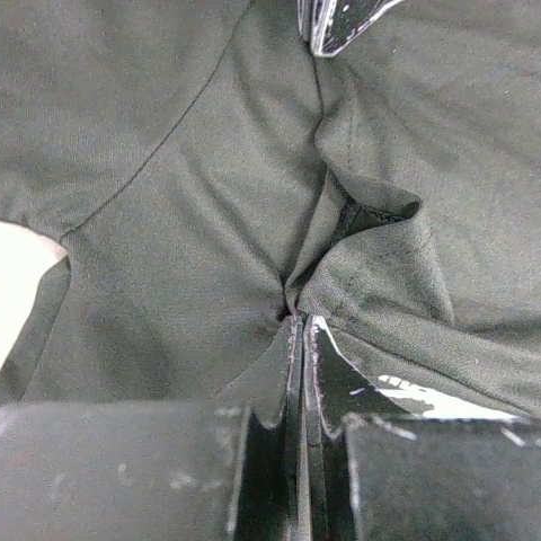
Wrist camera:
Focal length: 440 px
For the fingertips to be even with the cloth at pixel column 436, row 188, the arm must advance 0.056 m.
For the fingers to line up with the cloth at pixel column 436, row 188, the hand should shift 0.052 m right.
